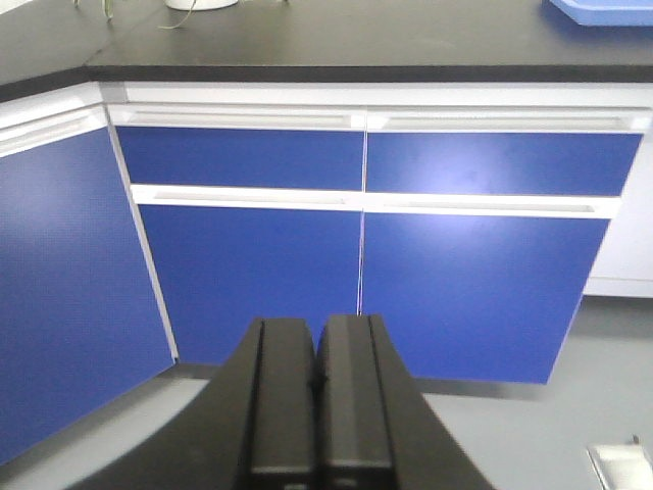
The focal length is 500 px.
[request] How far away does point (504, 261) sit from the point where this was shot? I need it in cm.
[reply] 83.9 centimeters
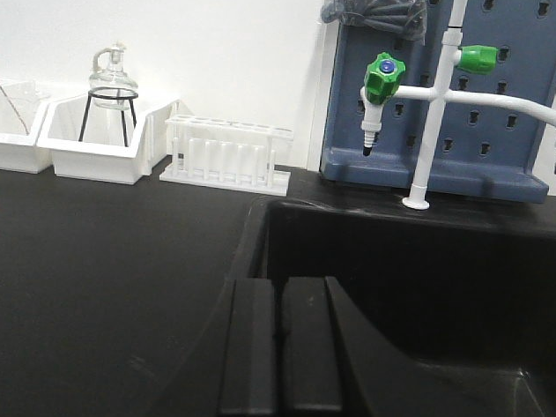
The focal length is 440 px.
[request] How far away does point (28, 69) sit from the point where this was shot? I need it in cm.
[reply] 85.1 centimeters
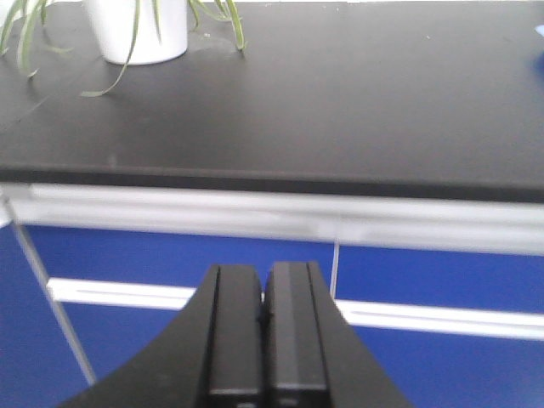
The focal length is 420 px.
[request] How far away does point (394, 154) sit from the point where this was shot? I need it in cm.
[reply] 41.3 centimeters
